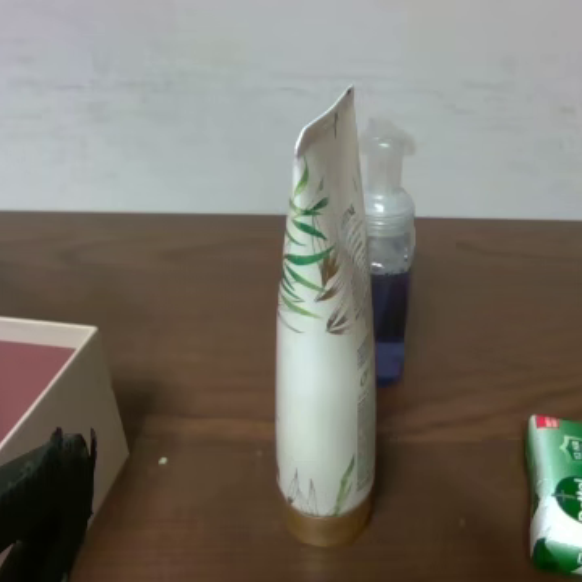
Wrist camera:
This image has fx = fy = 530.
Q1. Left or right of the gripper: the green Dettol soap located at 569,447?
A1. Right

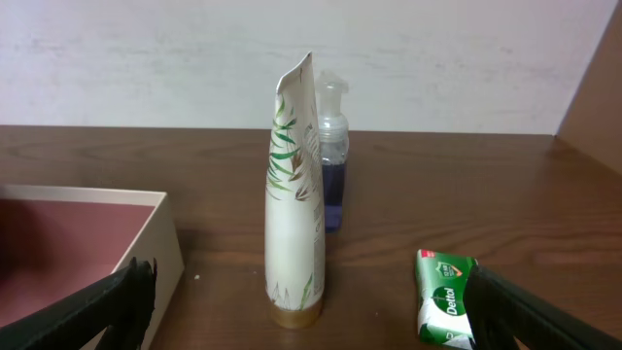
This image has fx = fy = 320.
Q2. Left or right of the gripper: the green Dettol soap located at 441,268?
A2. Right

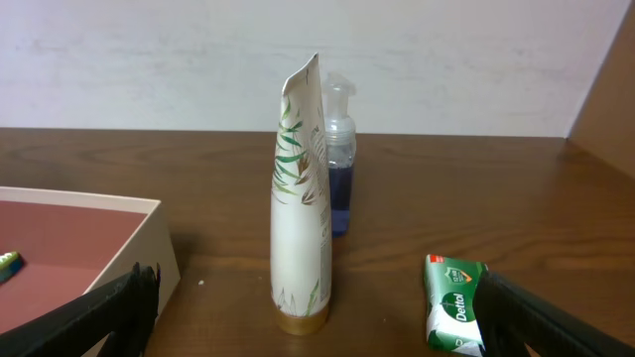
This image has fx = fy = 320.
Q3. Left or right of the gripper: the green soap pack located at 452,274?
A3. Right

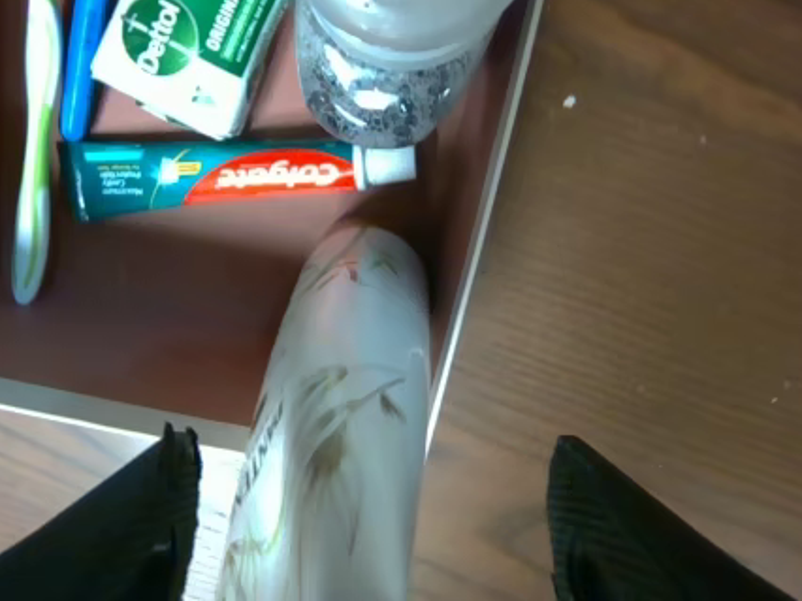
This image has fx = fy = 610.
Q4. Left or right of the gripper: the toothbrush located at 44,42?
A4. Left

